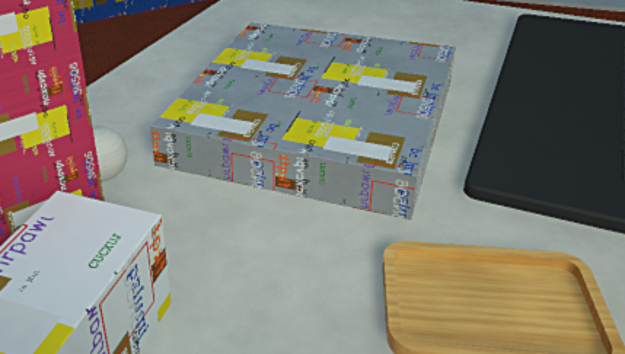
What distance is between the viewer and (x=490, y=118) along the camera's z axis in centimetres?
58.6

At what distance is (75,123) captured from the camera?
0.378 m

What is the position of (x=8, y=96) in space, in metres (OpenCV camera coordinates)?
(-0.163, -0.043, 0.343)

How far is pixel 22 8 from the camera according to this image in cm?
32.6

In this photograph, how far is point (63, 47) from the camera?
0.351 m

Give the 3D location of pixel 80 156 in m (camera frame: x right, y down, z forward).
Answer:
(-0.139, -0.012, 0.392)

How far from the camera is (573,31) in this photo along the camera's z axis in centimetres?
74.1

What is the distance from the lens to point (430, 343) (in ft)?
1.268

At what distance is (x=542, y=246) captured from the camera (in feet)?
1.554

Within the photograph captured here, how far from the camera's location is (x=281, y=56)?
618 millimetres

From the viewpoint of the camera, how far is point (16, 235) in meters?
0.352
